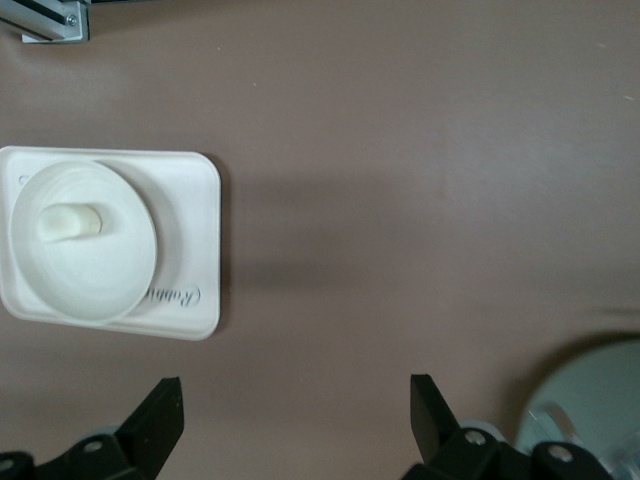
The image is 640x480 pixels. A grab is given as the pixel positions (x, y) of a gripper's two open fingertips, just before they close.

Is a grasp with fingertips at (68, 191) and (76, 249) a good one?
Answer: Yes

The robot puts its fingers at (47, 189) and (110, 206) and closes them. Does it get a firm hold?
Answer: No

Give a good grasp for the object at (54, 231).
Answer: [[71, 195], [79, 246]]

